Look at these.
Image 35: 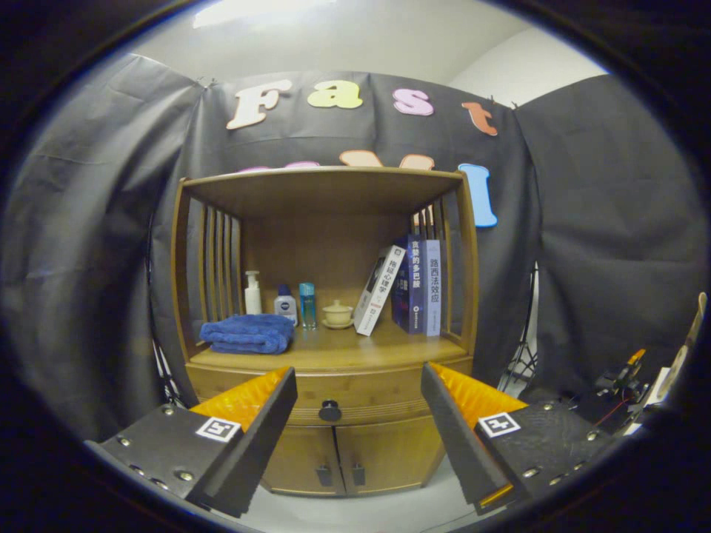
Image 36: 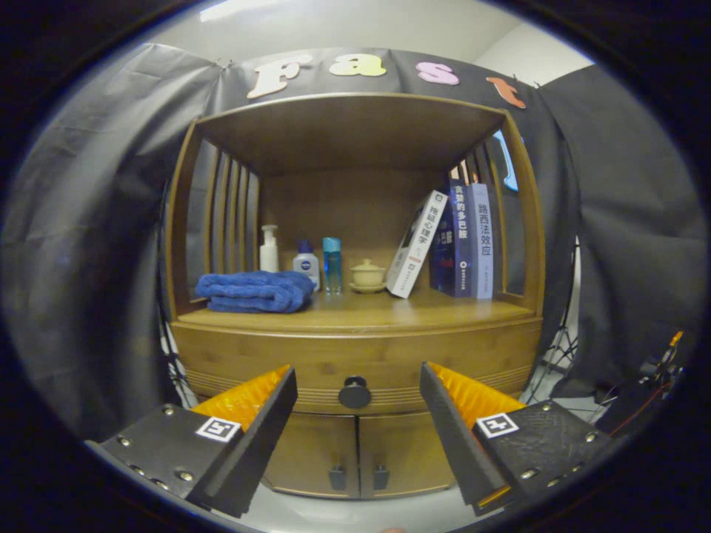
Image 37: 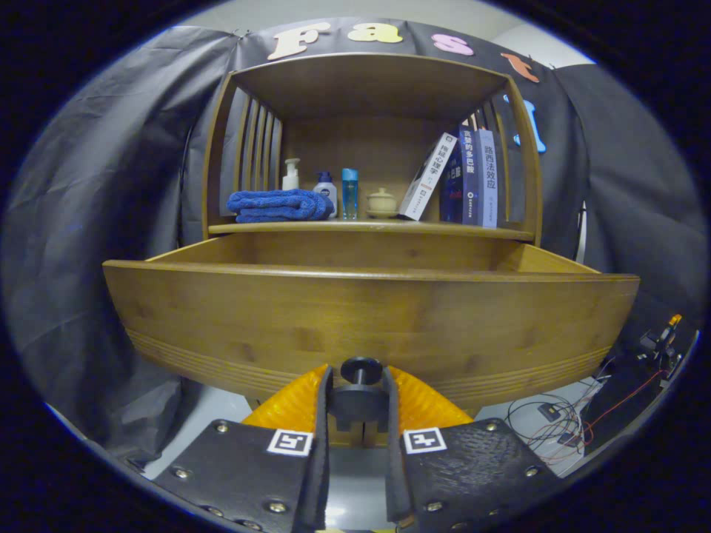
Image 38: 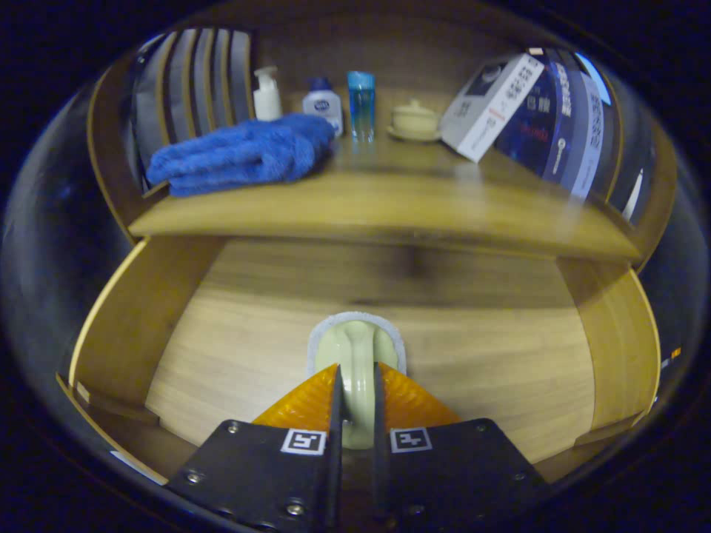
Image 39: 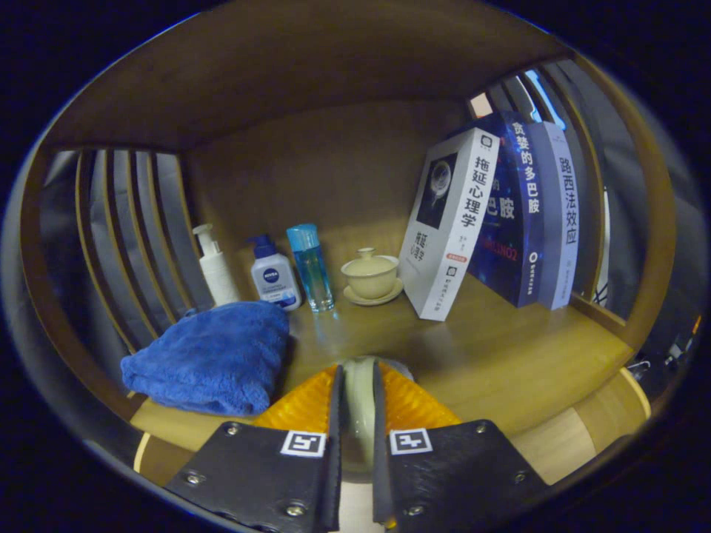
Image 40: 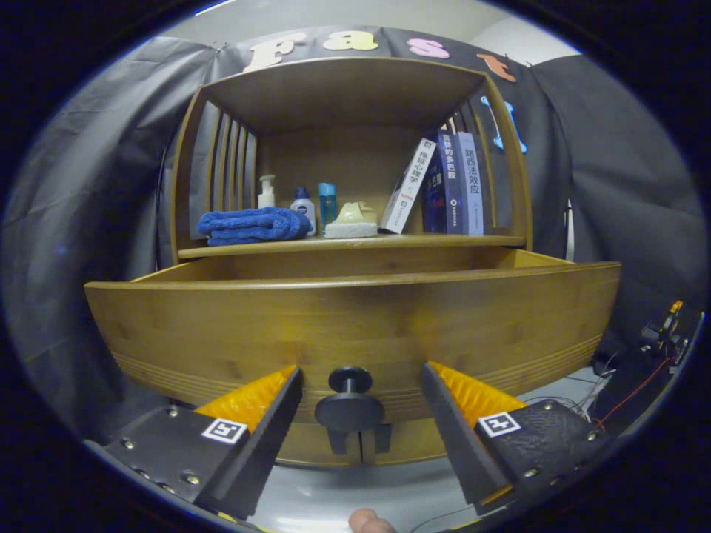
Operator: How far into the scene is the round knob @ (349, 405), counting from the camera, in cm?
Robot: 10.6 centimeters
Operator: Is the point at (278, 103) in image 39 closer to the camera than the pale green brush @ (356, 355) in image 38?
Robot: no
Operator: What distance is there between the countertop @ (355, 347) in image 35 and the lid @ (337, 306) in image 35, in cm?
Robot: 18.0 centimeters
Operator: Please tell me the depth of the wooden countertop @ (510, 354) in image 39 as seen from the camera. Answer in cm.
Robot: 18.0 centimeters
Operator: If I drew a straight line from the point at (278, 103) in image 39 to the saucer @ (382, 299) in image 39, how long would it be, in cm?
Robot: 37.9 centimeters
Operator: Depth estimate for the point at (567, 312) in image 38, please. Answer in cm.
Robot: 20.7 centimeters
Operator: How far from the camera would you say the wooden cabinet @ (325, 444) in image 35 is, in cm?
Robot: 34.9 centimeters
